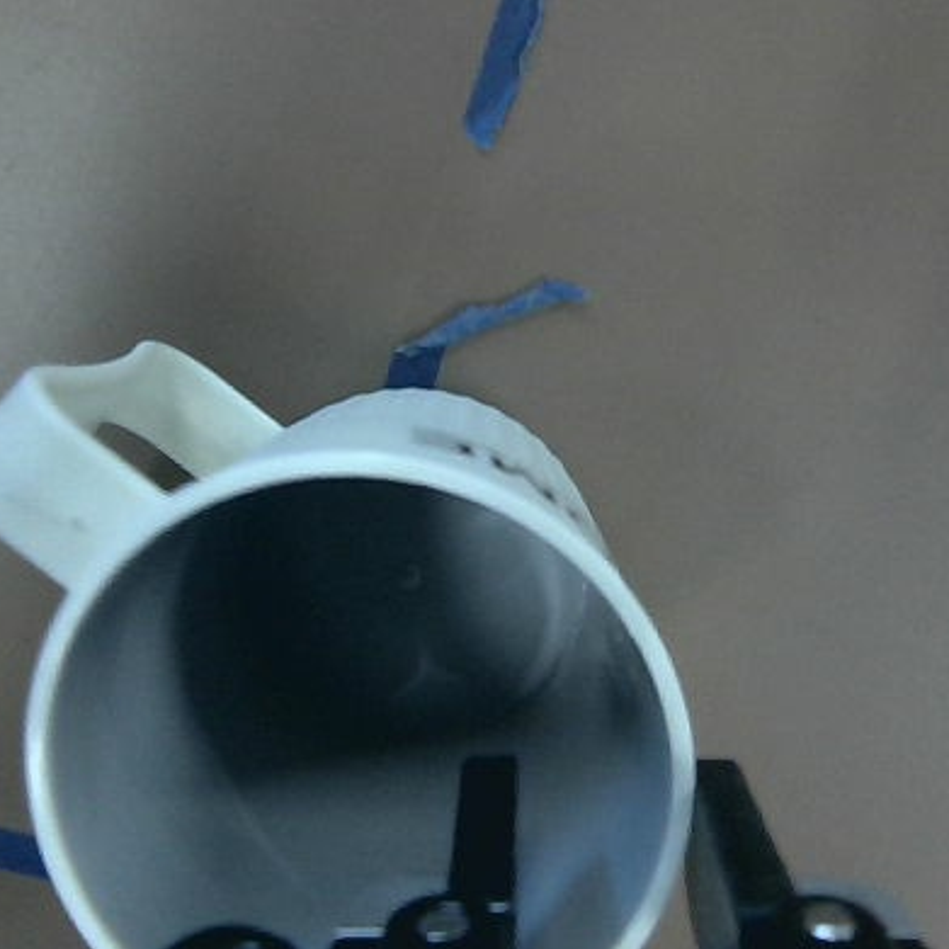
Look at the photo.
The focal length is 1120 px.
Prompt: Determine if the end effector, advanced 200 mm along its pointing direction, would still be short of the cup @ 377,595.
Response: Nope

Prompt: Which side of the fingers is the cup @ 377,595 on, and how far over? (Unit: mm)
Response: 40 to the left

